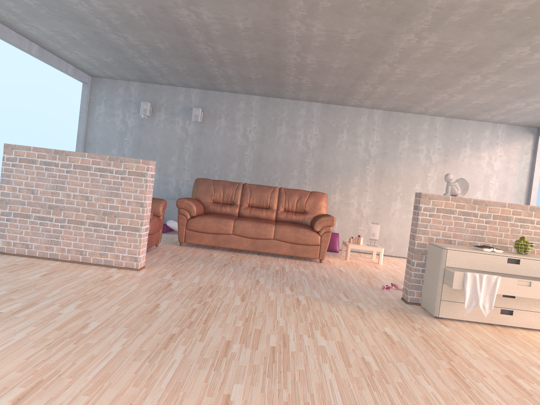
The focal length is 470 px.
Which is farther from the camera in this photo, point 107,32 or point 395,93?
point 395,93

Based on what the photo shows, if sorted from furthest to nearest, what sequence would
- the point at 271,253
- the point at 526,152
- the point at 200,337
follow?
the point at 526,152 → the point at 271,253 → the point at 200,337

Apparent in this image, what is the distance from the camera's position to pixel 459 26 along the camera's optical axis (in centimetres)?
394

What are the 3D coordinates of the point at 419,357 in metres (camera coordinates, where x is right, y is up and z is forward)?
(0.93, -0.96, 2.90)

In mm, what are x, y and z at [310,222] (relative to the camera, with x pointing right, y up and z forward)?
(599, -302, 6948)

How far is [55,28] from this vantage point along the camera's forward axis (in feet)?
17.8

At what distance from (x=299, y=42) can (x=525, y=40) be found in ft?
6.87

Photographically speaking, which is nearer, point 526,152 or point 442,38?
point 442,38

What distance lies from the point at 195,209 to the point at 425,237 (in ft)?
10.4

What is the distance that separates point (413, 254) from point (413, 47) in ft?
6.64

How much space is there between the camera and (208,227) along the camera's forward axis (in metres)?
6.32

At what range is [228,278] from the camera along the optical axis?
4.59 metres

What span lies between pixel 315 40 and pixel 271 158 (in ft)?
11.3

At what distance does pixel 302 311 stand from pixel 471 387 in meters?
1.44

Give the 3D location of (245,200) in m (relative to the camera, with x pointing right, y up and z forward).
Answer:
(-0.37, 0.04, 7.01)

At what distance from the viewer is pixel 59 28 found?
17.7 ft

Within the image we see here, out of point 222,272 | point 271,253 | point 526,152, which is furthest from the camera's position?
point 526,152

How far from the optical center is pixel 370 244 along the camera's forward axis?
714 centimetres

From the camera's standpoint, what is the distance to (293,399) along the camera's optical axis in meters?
2.10

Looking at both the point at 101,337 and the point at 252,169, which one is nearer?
the point at 101,337

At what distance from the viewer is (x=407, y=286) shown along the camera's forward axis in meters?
4.45

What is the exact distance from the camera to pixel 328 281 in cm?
505

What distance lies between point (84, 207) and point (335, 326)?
8.59 feet
